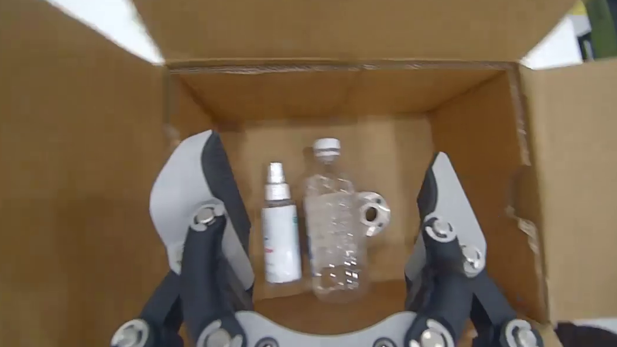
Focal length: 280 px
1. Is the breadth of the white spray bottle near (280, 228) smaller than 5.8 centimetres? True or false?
True.
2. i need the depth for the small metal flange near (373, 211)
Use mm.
About 355 millimetres.
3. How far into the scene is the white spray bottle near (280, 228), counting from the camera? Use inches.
About 12.1 inches.
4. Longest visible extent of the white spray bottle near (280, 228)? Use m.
About 0.134 metres.
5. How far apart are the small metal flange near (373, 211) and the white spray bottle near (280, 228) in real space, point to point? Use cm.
About 12.0 centimetres.
